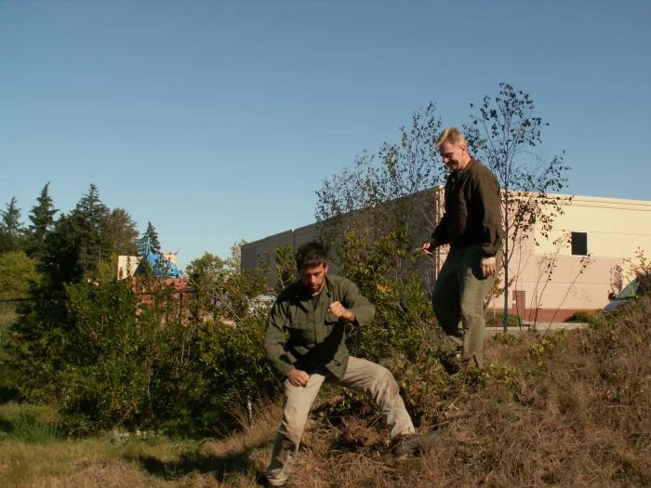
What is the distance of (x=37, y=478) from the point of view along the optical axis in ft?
20.5

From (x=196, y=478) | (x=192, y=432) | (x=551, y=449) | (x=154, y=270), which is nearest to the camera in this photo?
(x=551, y=449)

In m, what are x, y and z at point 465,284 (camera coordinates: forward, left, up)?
(5.66, -1.13, -0.33)

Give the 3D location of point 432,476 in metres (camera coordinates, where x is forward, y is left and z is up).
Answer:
(4.86, -0.75, -1.62)

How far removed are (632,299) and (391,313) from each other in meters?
2.77

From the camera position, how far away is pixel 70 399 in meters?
8.43

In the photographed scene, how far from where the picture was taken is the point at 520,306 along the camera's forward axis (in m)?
33.5

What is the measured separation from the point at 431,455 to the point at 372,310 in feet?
3.85

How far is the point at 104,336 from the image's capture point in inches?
344

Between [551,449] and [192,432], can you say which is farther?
[192,432]

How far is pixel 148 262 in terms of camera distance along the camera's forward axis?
380 inches

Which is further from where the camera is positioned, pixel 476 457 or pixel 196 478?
pixel 196 478

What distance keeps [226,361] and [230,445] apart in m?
1.19

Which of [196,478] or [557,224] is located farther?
[557,224]

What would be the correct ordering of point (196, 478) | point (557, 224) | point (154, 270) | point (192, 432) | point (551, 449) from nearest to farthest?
point (551, 449) → point (196, 478) → point (192, 432) → point (154, 270) → point (557, 224)

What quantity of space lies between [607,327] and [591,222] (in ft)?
102

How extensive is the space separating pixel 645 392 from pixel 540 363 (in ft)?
3.66

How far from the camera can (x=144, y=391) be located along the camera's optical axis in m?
8.52

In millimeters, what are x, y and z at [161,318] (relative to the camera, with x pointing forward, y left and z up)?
(9164, 2152, -975)

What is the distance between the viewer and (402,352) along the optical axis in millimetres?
6852

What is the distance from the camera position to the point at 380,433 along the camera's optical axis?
5695 mm

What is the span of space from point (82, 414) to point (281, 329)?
445cm

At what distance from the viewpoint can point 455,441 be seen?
5.19 metres
